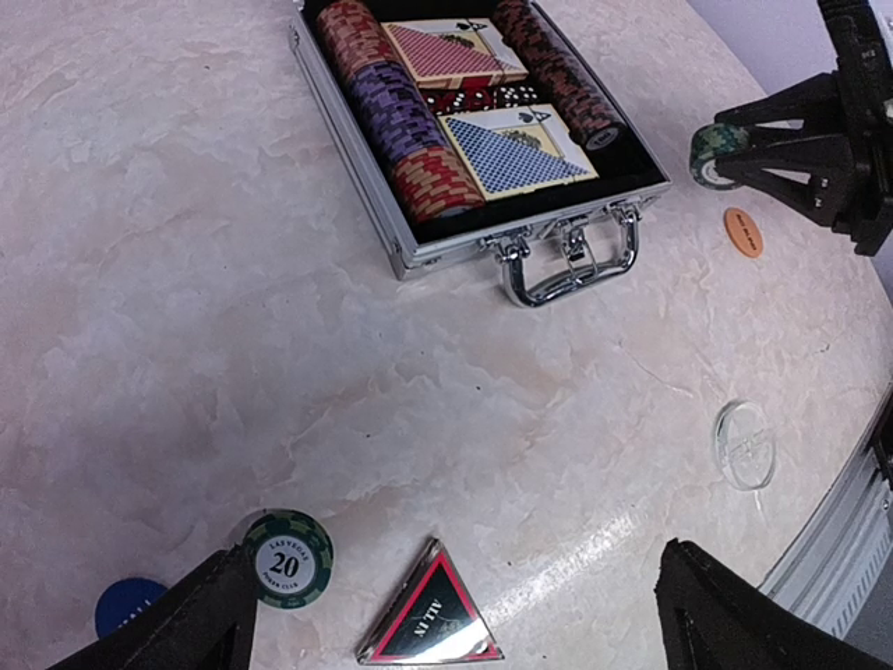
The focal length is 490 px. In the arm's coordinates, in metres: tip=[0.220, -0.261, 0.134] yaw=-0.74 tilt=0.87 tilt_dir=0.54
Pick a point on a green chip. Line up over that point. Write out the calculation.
Green chip: pixel (717, 151)
Spot straight below the gripper: (364, 545)
Gap right in the picture: about 0.168 m
Gap up in the picture: about 0.191 m
Picture right, in the arm's axes = (cos(yaw), sin(yaw)) = (cos(-0.74), sin(-0.74)) = (0.738, -0.674)
Picture up, in the arm's axes = (-sin(yaw), cos(yaw)) = (0.674, 0.738)
Move = gap right * picture right + gap up * picture up = 0.168 * (0.738, -0.674) + 0.191 * (0.674, 0.738) = (0.253, 0.028) m
Target = tip + move = (0.220, -0.261) + (0.253, 0.028) = (0.473, -0.233) m
Length of the move = sqrt(0.253^2 + 0.028^2) = 0.255 m
Lined up already (within 0.02 m)? 0.255 >= 0.02, so no
